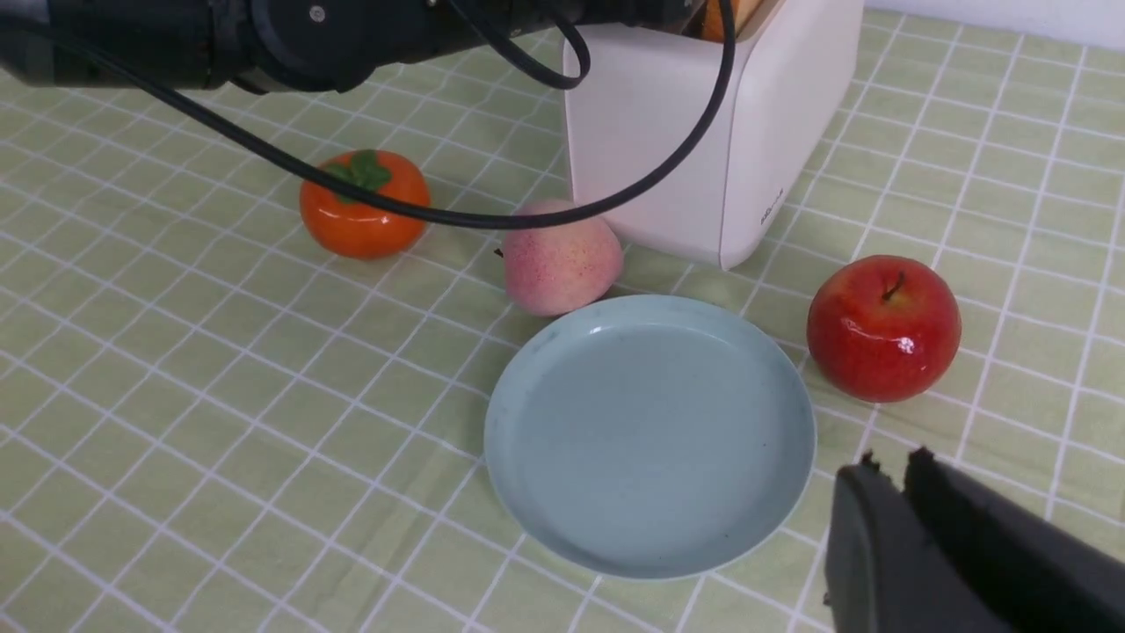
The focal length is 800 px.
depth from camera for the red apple 41.7 cm
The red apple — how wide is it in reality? 8.0 cm
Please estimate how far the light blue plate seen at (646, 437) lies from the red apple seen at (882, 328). 14.4 cm
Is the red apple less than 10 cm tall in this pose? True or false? true
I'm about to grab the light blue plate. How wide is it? 18.6 cm
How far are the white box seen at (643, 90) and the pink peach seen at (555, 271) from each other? 11.7 cm
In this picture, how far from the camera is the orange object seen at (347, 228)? 54.5 cm
